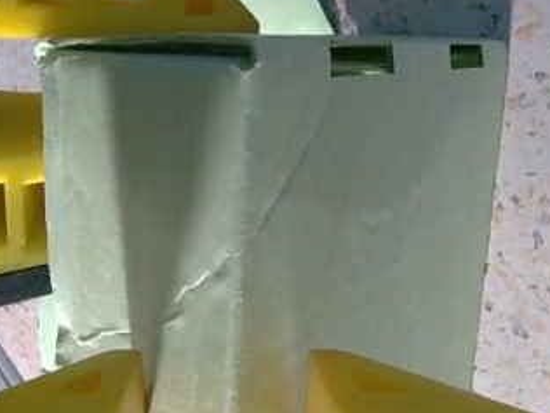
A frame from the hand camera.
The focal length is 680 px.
How far off is the surface at (56, 16) from whoever took this picture? [mm] Format: JSON
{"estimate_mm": 97}
How far off is the surface at (138, 220) from whoever took this picture? [mm] Format: JSON
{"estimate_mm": 91}
How far off is the surface at (216, 403) from whoever took this picture? [mm] Format: JSON
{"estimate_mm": 89}
